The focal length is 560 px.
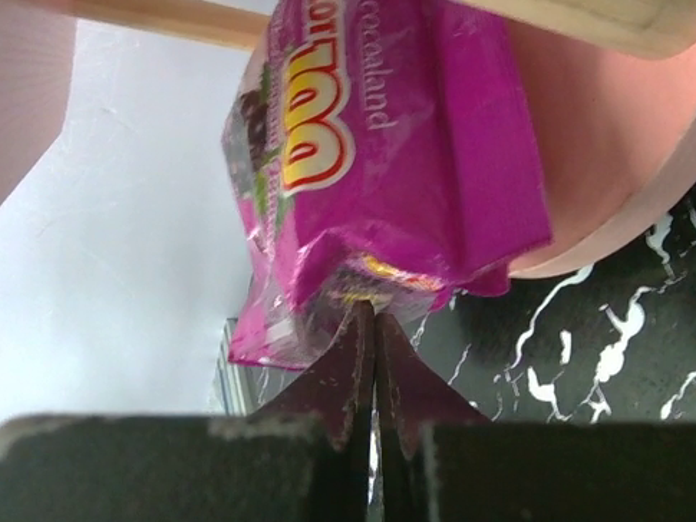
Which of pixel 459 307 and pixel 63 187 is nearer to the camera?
pixel 459 307

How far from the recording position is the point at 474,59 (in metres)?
0.15

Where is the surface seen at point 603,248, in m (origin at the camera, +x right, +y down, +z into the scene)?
(0.073, -0.003, 0.156)

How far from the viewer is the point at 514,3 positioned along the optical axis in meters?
0.11

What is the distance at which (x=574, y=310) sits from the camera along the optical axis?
0.19m

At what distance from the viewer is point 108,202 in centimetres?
60.3

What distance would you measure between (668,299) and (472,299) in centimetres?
9.6

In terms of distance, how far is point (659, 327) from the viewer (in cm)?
15.9

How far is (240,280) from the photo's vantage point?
2.314 feet

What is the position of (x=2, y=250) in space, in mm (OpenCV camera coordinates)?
(-361, -12, 605)

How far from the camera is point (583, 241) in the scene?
15.2cm

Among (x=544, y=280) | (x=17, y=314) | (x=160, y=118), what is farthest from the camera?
(x=17, y=314)

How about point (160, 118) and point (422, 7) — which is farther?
point (160, 118)

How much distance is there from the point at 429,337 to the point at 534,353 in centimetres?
7.6

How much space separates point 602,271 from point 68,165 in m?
0.54

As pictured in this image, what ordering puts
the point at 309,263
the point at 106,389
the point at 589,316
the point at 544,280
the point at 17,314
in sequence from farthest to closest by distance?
1. the point at 106,389
2. the point at 17,314
3. the point at 544,280
4. the point at 589,316
5. the point at 309,263

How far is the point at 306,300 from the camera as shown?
0.555ft

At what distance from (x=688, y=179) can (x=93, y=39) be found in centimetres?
51.8

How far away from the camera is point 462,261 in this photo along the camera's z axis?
0.487 ft

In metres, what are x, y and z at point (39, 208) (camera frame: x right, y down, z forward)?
(-0.315, -0.054, 0.589)

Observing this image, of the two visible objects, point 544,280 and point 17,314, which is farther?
point 17,314

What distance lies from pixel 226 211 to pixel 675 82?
0.56 metres
